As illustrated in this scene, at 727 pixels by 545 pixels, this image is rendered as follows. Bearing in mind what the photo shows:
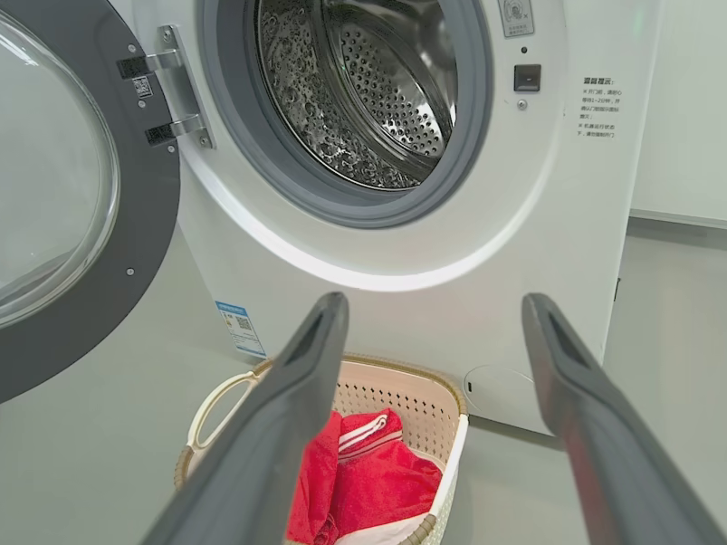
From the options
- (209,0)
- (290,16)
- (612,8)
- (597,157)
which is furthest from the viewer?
(290,16)

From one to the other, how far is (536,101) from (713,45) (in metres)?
0.584

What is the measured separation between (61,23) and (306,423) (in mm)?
483

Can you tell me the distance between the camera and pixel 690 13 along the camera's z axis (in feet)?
2.127

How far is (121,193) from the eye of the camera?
478 mm

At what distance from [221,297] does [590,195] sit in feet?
1.799

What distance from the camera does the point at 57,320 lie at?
1.511ft

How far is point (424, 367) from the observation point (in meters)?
0.576

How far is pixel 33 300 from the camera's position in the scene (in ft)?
1.450

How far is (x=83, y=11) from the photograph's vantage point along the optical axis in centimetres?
42.1

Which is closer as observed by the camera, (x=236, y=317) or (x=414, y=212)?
(x=414, y=212)

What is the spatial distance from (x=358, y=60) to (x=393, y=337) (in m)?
0.497

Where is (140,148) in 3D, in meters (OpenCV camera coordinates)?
(-0.230, -0.130, 0.486)

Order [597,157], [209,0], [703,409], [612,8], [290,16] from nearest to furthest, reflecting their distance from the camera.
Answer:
[612,8], [597,157], [209,0], [703,409], [290,16]

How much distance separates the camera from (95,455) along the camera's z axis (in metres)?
0.688

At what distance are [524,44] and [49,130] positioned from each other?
41.9 cm

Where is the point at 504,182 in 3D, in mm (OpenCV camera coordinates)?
(131, -84, 400)

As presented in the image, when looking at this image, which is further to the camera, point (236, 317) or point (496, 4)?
point (236, 317)

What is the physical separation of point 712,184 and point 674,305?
25.8cm

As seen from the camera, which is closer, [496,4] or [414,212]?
[496,4]

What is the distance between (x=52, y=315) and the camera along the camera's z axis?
0.456 meters

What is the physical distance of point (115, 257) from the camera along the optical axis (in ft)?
1.609

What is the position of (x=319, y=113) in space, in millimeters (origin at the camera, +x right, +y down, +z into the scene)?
(-74, -269, 761)
